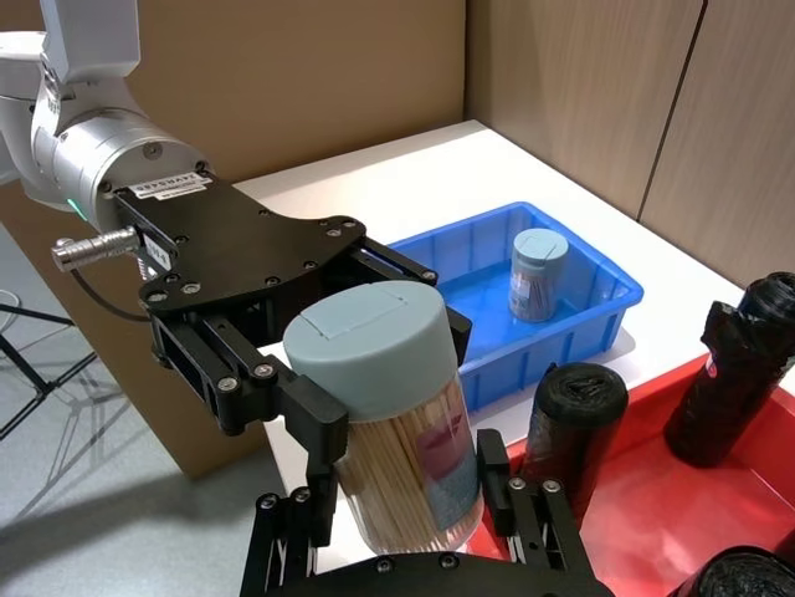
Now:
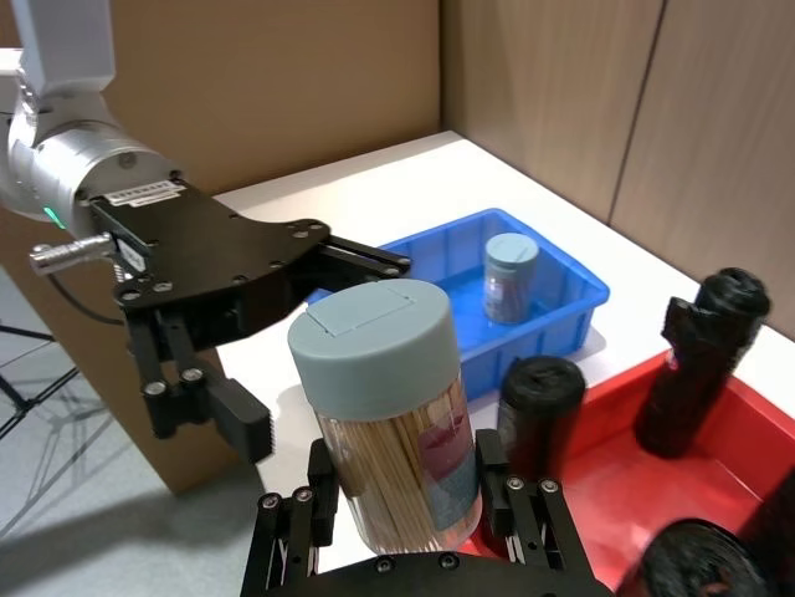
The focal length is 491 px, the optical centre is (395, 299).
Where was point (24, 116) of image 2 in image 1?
[46, 102]
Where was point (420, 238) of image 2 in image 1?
[445, 231]
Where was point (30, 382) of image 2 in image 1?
[50, 365]
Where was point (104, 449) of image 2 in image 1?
[122, 433]
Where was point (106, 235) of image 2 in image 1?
[130, 229]
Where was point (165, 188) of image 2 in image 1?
[191, 180]
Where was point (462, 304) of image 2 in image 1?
[487, 300]
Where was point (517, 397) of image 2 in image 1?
[554, 406]
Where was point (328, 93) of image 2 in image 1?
[351, 81]
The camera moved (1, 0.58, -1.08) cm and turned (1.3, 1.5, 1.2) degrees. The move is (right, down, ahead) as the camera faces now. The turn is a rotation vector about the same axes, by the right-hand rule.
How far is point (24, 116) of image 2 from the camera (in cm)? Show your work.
Match in image 1: (46, 102)
Lens distortion: small
With the camera's turn undone = (46, 102) rotated by (-1.3, -1.5, -1.2) degrees = (25, 119)
Parallax in y = 119 - 116 = 3 px, too small to triangulate
Depth by eye ≈ 23.9 cm
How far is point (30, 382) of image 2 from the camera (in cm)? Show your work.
Match in image 1: (50, 365)
Lens distortion: small
With the camera's turn undone = (50, 365) rotated by (-1.3, -1.5, -1.2) degrees = (31, 385)
Parallax in y = 385 - 382 = 3 px, too small to triangulate
Depth by eye ≈ 135.5 cm
